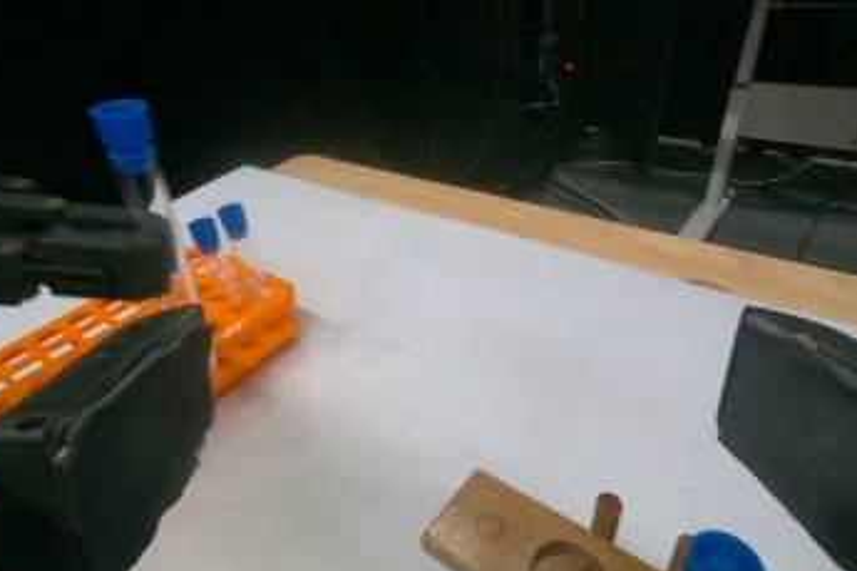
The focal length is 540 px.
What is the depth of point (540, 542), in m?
0.176
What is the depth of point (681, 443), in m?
0.300
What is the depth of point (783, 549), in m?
0.248
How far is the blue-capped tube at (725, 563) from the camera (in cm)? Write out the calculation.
Physical size ≈ 1.7 cm
Edges: (686, 563), (761, 563)
Apparent size = 761 - 686 = 75 px
Depth = focal length · physical size / apparent size = 540 · 1.7 / 75 = 12.2 cm
